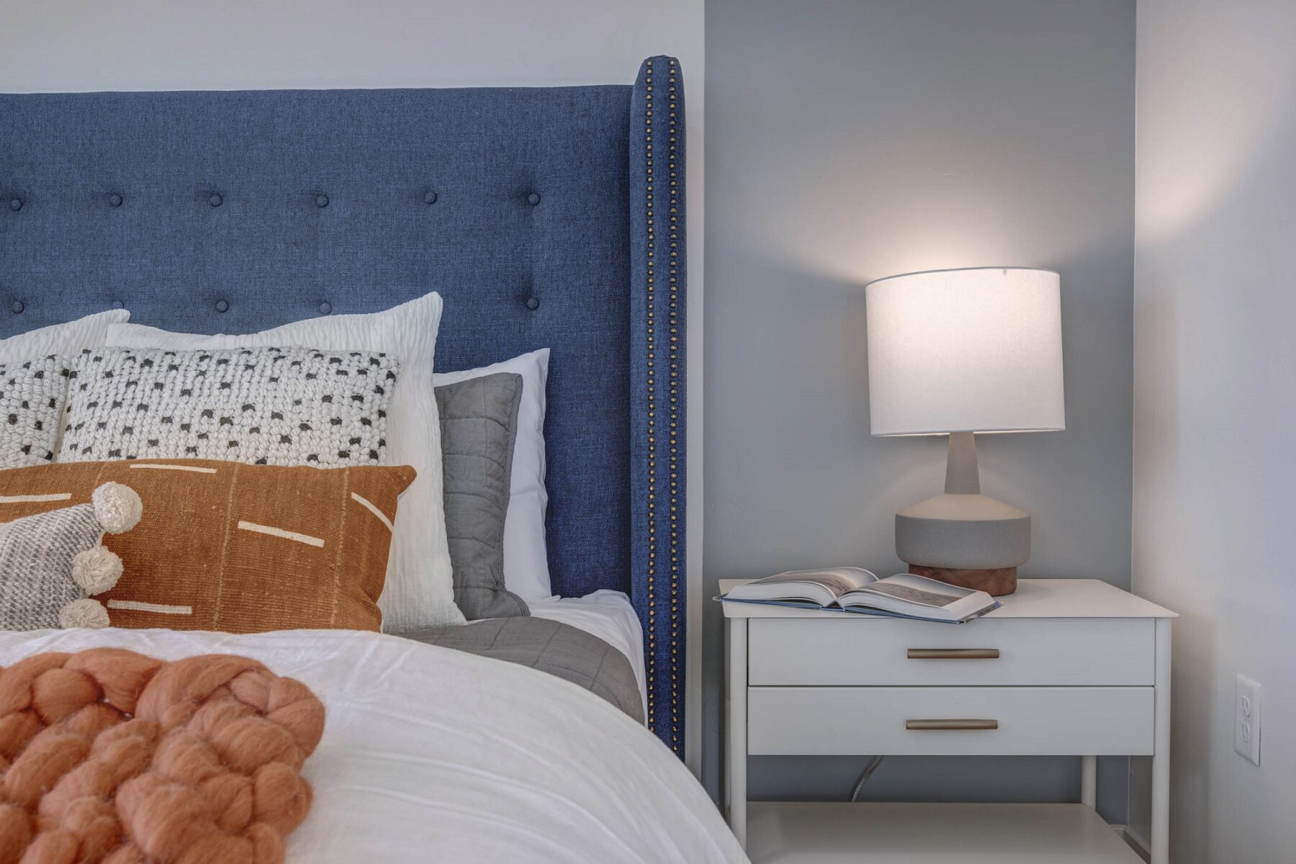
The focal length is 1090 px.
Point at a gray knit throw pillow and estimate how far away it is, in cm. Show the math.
Location: (231, 407)
Endpoints: (68, 407), (387, 407)
Span in the image = 387 - 68 = 319 px
Real span ≈ 43.7 cm
Distance = focal length × real span / span in the image = 1090 × 43.7 / 319 = 149.3 cm
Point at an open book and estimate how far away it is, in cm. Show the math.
Location: (868, 593)
Endpoints: (723, 596), (998, 604)
Span in the image = √((998 - 723)² + (604 - 596)²) = 275 px
Real span ≈ 41.4 cm
Distance = focal length × real span / span in the image = 1090 × 41.4 / 275 = 164.1 cm
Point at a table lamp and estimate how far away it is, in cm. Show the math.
Location: (960, 397)
Endpoints: (965, 270), (965, 586)
Span in the image = 586 - 270 = 316 px
Real span ≈ 48.8 cm
Distance = focal length × real span / span in the image = 1090 × 48.8 / 316 = 168.3 cm
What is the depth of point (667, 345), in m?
1.75
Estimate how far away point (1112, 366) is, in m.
1.94
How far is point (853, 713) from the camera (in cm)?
163.3
